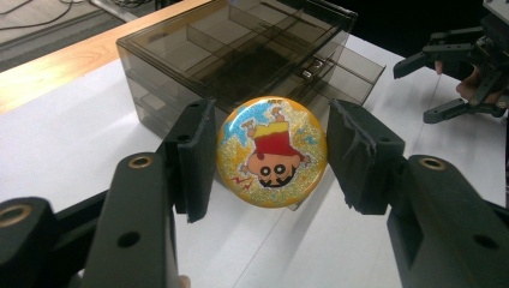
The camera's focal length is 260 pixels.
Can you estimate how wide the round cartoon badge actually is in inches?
1.5
